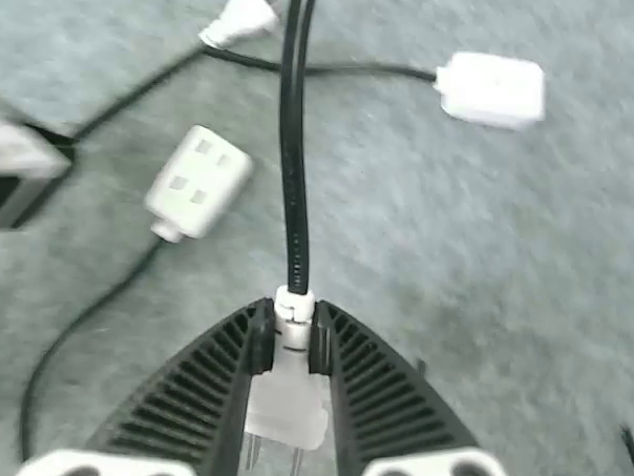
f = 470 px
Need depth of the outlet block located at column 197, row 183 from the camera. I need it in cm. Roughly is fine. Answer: 23
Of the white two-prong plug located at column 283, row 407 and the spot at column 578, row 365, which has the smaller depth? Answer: white two-prong plug located at column 283, row 407
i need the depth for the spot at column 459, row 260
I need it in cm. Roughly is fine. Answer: 26
